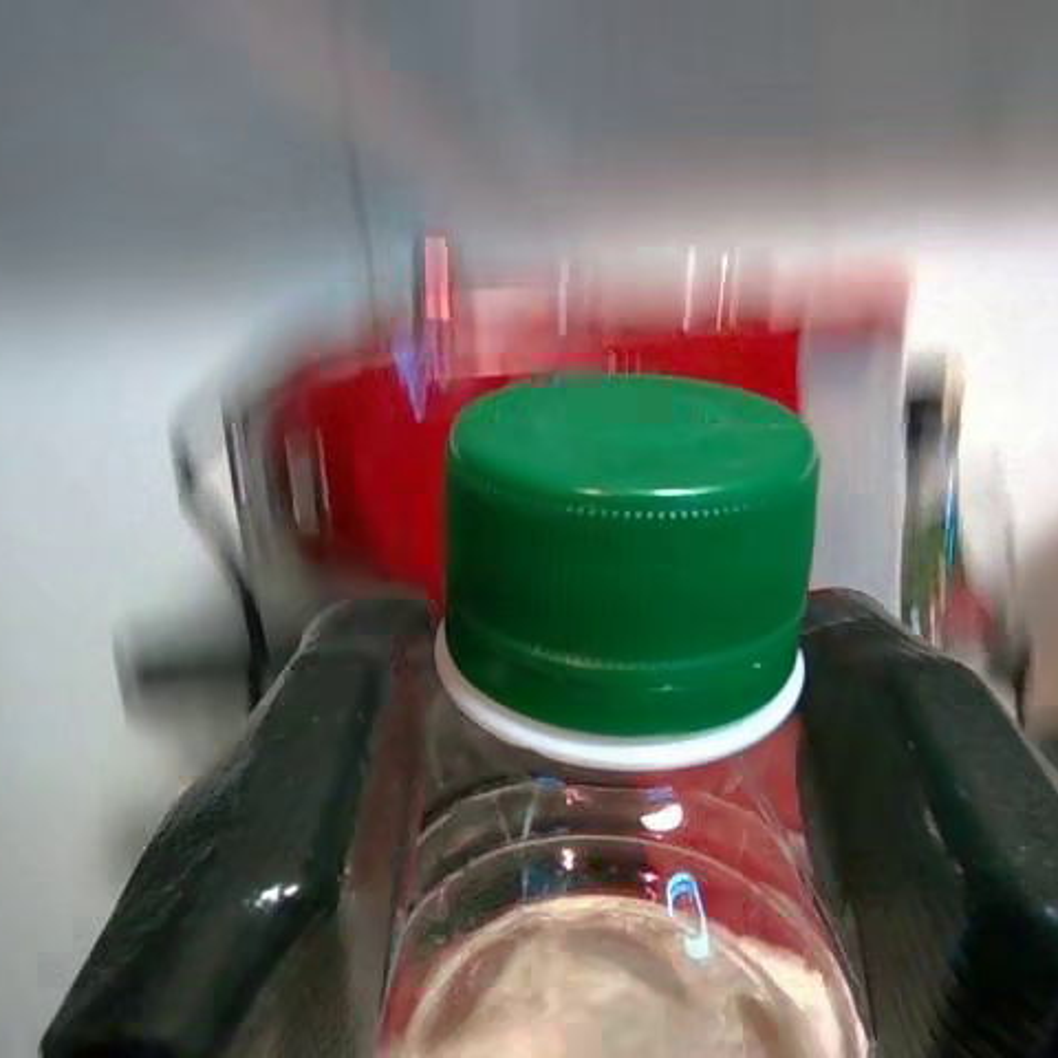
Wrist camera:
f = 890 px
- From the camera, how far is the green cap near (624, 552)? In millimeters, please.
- 62 mm.
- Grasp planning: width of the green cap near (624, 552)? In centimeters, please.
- 2.9 cm.
